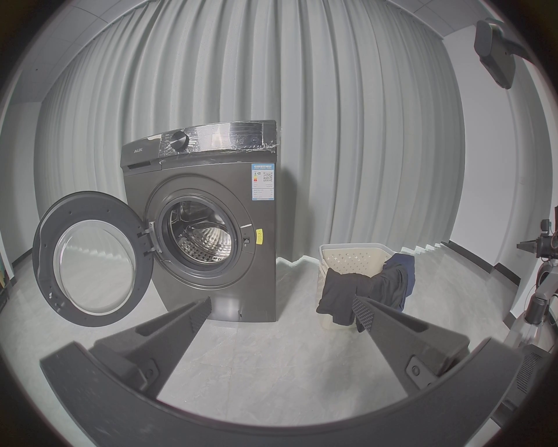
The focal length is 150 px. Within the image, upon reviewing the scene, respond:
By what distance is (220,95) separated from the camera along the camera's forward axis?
0.783 metres

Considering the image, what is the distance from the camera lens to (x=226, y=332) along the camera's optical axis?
0.602 meters

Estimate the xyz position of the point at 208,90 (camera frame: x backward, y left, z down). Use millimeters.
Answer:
(-719, 445, -851)

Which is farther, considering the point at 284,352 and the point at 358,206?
the point at 358,206

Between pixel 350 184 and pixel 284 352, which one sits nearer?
pixel 284 352

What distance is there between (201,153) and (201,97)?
730 millimetres

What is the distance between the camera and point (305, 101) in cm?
79.2

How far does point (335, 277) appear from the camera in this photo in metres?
0.500

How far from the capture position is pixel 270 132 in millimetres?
391

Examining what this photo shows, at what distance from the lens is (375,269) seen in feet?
2.406

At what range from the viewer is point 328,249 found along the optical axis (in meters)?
0.726

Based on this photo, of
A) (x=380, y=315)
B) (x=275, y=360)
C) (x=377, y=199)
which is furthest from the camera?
(x=377, y=199)

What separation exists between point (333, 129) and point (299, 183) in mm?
426

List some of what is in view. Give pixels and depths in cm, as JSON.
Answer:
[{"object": "grey washing machine", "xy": [203, 220], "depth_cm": 80.1}, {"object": "cream laundry basket", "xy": [348, 259], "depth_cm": 74.8}, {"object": "drum", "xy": [199, 239], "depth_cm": 81.1}]

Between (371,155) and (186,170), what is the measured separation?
116.2cm

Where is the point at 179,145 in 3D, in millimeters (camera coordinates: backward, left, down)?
(-374, 297, -236)

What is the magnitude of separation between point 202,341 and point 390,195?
155.2cm

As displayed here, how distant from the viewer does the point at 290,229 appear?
3.515 ft
